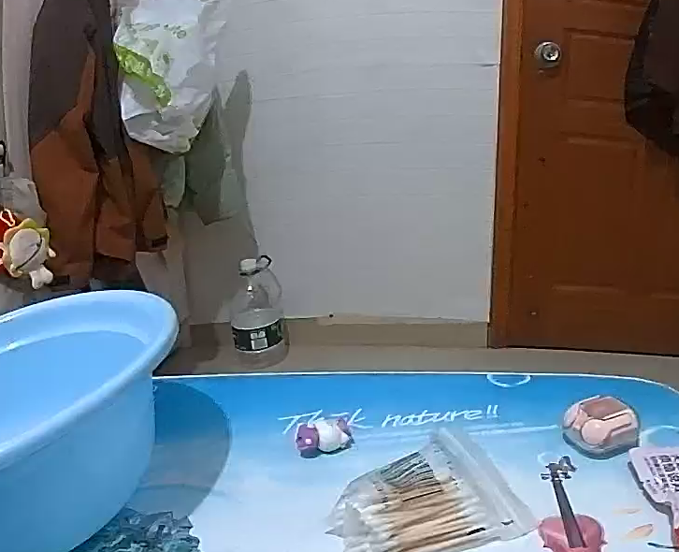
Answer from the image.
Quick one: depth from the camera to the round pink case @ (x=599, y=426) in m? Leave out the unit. 0.318
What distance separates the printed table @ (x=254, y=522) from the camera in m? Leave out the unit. 0.297
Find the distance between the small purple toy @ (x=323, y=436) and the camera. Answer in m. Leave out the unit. 0.354
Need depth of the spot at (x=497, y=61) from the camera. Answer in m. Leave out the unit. 1.490
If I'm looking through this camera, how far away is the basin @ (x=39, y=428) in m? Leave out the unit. 0.226
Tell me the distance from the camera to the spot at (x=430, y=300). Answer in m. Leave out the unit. 1.751
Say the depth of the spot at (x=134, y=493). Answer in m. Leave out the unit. 0.335
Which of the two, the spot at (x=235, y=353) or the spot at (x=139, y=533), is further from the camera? spot at (x=235, y=353)
